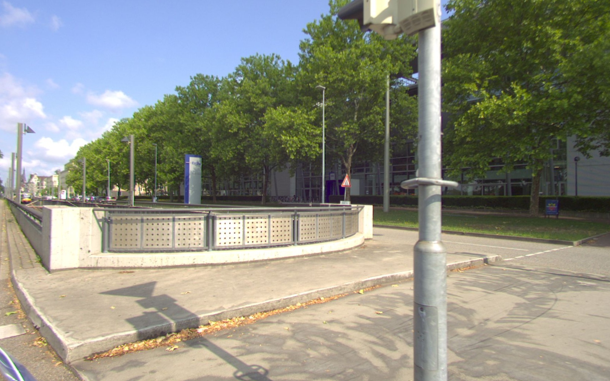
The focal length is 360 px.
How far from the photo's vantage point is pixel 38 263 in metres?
8.92

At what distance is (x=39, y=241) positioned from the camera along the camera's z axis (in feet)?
36.4

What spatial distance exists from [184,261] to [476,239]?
13202 mm

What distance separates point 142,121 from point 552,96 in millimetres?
69827

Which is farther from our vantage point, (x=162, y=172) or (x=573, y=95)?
(x=162, y=172)

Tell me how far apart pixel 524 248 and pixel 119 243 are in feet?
40.7

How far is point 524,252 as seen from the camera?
11.3 metres

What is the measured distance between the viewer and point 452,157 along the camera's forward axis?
70.0 feet

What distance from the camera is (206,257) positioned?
5399 mm

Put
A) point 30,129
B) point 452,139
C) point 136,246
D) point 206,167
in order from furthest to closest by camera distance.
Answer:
1. point 206,167
2. point 30,129
3. point 452,139
4. point 136,246

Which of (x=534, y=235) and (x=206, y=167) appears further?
(x=206, y=167)

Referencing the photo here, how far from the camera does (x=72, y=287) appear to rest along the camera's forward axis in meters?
5.77

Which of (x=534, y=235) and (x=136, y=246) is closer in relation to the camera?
(x=136, y=246)

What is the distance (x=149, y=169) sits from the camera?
56781mm

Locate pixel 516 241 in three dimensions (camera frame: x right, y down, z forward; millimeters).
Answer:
(8257, 1944, 14265)

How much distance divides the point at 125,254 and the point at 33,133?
2743 centimetres

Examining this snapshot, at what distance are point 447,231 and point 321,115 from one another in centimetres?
1261

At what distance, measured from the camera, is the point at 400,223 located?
8.10 m

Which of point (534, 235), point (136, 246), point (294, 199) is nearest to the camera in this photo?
point (136, 246)

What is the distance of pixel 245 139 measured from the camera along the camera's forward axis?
3647 centimetres

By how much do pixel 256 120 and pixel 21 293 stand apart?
29.7 meters

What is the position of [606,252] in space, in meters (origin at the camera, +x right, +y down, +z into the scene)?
(9.62, 1.91, 11.66)

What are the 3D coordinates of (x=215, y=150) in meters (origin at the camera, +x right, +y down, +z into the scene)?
(-11.65, -5.05, 47.53)
